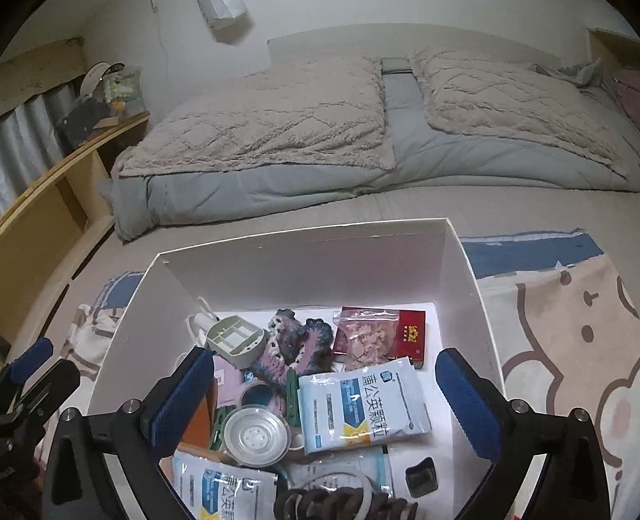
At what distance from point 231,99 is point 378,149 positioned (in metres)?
0.426

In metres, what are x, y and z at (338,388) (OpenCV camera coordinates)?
(0.014, 0.101, 0.189)

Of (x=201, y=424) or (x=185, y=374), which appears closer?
(x=185, y=374)

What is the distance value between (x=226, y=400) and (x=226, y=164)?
491 mm

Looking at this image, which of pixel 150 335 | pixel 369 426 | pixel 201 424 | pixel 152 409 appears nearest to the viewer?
pixel 152 409

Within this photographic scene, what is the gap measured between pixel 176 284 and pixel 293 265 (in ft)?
0.507

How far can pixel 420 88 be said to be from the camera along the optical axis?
58.8cm

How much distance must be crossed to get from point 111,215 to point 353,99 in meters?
0.866

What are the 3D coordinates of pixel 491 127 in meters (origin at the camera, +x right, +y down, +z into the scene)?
(0.392, -0.315, 0.453)

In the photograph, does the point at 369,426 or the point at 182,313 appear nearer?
the point at 369,426

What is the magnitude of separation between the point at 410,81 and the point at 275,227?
1.944 ft

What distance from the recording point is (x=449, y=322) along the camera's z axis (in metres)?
0.211

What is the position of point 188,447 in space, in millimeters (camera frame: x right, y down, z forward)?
(-119, 164, 167)

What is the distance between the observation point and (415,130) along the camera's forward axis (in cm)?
49.9

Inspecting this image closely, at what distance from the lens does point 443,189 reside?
19.67 inches

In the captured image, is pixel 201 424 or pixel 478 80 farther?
pixel 478 80

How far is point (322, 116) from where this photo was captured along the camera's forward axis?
0.508 m

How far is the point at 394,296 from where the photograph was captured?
271 millimetres

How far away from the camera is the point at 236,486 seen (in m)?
0.140

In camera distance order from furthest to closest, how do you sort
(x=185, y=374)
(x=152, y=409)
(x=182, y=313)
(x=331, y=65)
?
(x=331, y=65) → (x=182, y=313) → (x=185, y=374) → (x=152, y=409)

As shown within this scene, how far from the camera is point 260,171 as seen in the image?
1.743 ft

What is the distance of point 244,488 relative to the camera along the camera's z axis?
13.9 centimetres

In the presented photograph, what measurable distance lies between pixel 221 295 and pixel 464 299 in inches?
10.32
